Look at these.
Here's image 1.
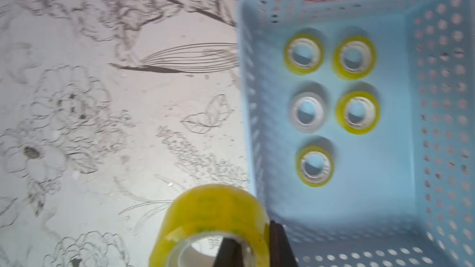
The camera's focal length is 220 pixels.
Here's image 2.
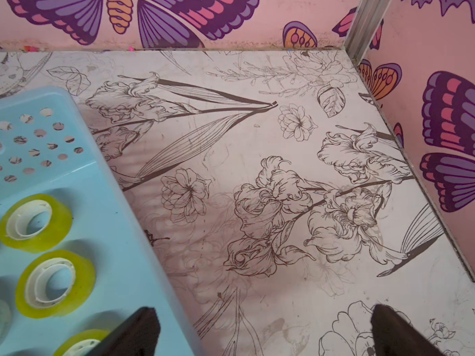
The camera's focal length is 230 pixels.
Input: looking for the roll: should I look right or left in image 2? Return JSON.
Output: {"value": "left"}
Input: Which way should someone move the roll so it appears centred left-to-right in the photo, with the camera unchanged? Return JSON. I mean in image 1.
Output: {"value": "left"}
